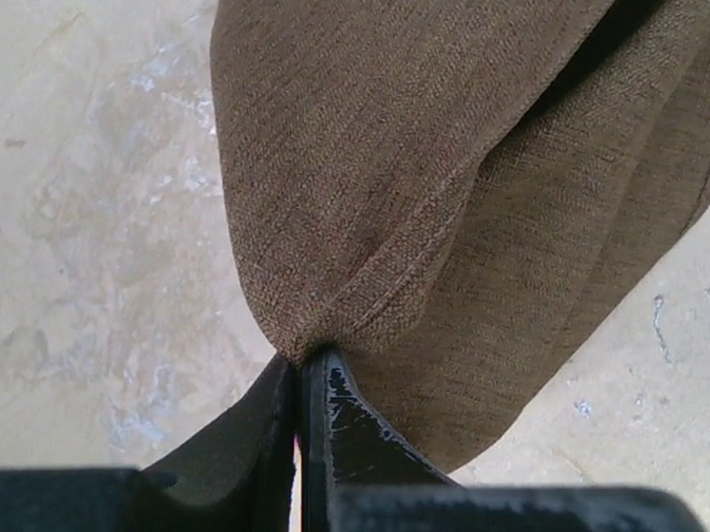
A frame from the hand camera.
[INFO] estimated depth of pixel (66, 250) (inches): 12.8
[INFO] estimated depth of pixel (58, 136) (inches): 12.3
[INFO] pixel (337, 58) depth (inches): 7.0
[INFO] depth to pixel (657, 429) (inches): 10.3
[INFO] farther one between pixel (91, 218) and pixel (517, 191): pixel (91, 218)
[INFO] pixel (365, 278) z-depth (inches): 5.5
[INFO] Distance (pixel (91, 218), pixel (517, 191)) (inches): 9.3
